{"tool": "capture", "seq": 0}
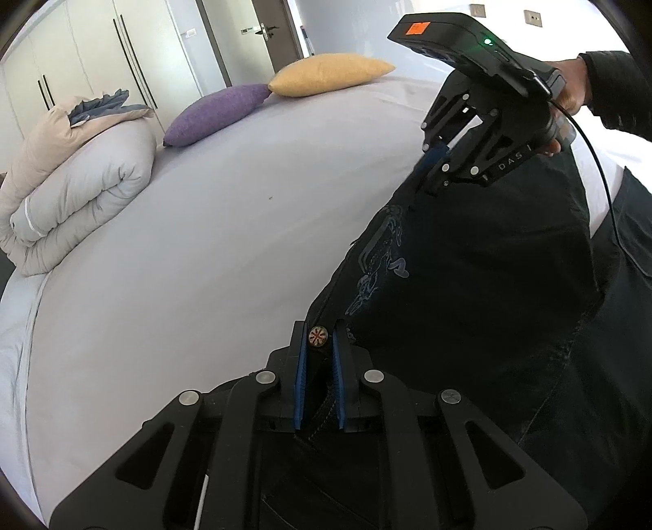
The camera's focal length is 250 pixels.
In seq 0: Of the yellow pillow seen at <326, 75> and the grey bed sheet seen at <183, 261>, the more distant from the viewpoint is the yellow pillow.
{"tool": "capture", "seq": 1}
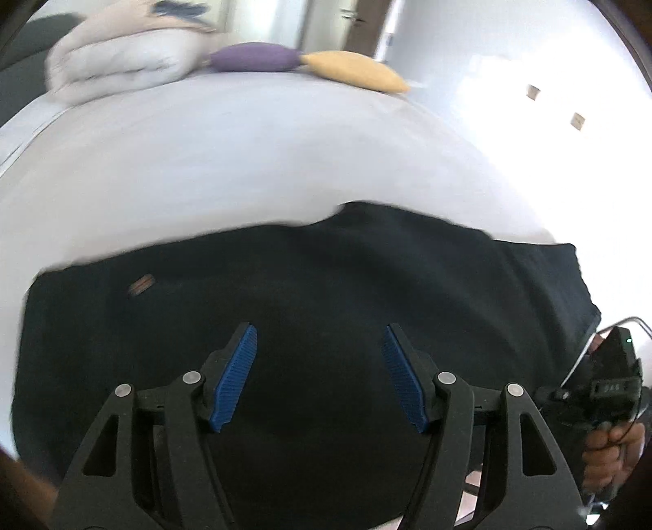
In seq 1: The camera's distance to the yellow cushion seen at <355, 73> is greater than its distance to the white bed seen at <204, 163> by 41.1 cm.
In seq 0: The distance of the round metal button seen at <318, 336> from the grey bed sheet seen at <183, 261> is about 24.6 cm.
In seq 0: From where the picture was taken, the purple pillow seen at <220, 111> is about 62.6 cm away.
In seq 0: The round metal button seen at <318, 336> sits 11.9 cm from the camera.
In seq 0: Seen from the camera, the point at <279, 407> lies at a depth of 7.0 cm.
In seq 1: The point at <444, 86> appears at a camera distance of 153.1 cm.
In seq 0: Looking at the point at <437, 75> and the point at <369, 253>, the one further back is the point at <437, 75>.
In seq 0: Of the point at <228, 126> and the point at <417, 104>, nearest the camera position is the point at <417, 104>.
